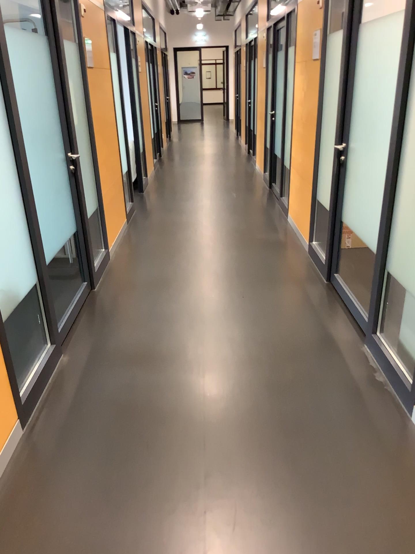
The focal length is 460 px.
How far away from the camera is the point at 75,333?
2947mm

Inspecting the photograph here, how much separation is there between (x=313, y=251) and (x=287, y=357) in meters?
1.62

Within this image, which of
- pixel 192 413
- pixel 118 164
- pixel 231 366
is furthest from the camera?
pixel 118 164

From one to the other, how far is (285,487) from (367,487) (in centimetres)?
32

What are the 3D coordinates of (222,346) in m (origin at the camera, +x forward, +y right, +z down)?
(2.75, 0.10, 0.45)

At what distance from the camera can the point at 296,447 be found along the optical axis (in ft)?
6.46

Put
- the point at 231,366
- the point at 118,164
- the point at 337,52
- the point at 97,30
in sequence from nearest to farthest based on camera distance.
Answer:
the point at 231,366 < the point at 337,52 < the point at 97,30 < the point at 118,164

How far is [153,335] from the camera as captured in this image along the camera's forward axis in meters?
2.88

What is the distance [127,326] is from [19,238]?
101 centimetres

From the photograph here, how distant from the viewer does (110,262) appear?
13.4 ft

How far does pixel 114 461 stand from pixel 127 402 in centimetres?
38

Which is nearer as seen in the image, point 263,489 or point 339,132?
point 263,489

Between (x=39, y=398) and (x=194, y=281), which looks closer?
(x=39, y=398)

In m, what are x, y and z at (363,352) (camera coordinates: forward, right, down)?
(2.62, 0.89, 0.47)

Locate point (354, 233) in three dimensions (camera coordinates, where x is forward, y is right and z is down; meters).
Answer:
(4.27, 1.38, -0.35)

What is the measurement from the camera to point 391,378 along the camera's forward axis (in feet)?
7.60

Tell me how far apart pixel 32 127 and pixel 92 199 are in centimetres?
120

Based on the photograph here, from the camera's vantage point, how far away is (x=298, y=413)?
218 cm

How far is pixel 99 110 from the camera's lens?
3869 mm

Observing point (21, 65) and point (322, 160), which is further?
point (322, 160)

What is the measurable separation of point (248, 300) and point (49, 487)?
6.10 ft

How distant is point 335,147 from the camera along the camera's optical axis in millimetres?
3586

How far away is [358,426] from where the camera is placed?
6.82 ft
